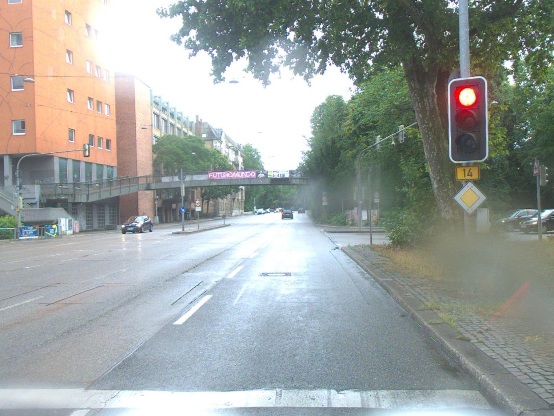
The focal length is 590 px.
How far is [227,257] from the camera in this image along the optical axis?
66.6ft

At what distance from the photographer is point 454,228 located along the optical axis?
2170cm

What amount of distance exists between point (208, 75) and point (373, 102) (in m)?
43.1

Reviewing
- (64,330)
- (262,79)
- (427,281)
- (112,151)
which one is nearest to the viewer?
(64,330)

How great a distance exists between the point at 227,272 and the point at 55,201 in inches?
1817

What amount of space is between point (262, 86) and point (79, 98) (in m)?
44.4

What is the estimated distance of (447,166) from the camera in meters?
22.1

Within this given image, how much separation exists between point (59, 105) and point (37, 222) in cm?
1290

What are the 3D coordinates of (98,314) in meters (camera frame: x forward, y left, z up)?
(9.10, 2.73, -1.54)

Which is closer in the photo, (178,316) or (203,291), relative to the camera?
(178,316)

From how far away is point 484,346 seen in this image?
20.2 ft

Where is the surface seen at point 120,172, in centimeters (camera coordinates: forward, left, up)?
(7849, 2059, 450)

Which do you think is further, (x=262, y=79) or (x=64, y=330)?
(x=262, y=79)

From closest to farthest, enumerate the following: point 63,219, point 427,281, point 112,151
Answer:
point 427,281 → point 63,219 → point 112,151

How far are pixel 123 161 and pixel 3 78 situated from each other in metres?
23.2

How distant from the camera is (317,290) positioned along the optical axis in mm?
11461

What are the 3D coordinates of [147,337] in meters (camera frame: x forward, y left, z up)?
(7.27, 1.59, -1.52)

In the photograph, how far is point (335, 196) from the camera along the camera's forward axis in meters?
61.9

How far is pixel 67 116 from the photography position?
61.8 m

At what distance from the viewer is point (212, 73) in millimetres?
18475

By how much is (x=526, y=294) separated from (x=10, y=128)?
2208 inches

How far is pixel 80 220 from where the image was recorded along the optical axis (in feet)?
209

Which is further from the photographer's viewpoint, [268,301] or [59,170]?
[59,170]
